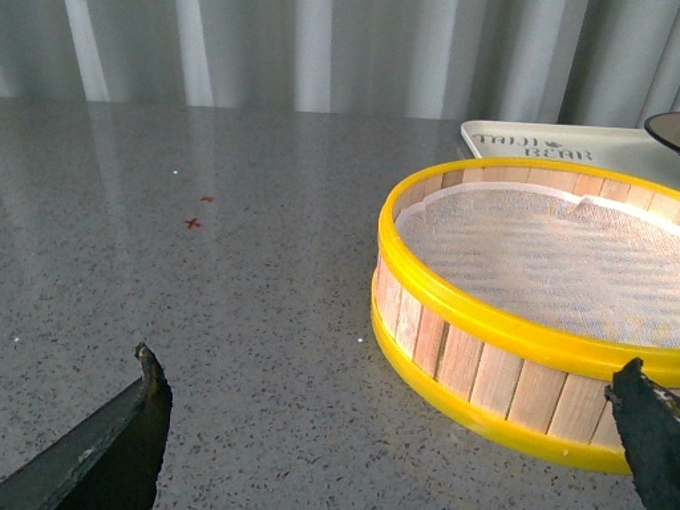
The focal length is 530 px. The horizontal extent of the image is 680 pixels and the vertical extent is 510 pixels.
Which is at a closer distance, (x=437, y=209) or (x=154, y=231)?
(x=437, y=209)

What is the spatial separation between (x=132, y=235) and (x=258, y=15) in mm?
403

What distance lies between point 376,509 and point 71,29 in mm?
686

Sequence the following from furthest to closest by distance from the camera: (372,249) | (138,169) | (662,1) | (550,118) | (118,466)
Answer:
1. (550,118)
2. (662,1)
3. (138,169)
4. (372,249)
5. (118,466)

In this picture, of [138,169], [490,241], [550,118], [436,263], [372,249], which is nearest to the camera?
[436,263]

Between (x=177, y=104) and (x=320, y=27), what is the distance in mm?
230

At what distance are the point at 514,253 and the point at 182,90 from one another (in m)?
0.541

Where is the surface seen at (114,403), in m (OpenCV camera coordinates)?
(-0.036, 0.024, 0.084)

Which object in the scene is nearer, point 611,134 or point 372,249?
point 372,249

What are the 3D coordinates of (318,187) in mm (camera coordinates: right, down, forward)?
(-20, -62, 496)

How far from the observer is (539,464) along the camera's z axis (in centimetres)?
22.9

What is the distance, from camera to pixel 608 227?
0.370 m

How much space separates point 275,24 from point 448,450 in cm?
60.1

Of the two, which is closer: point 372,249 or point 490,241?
point 490,241

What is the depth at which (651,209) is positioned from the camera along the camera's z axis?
358 mm

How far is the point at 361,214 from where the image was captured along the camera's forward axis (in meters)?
0.449

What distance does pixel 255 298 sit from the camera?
332mm

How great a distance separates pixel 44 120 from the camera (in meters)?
0.653

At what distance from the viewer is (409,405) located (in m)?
0.257

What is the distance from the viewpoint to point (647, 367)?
0.655 feet

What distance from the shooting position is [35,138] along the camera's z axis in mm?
587

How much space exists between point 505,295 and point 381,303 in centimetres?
7.1

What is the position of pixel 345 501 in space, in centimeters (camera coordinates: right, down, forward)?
(0.2, 9.9, 20.8)
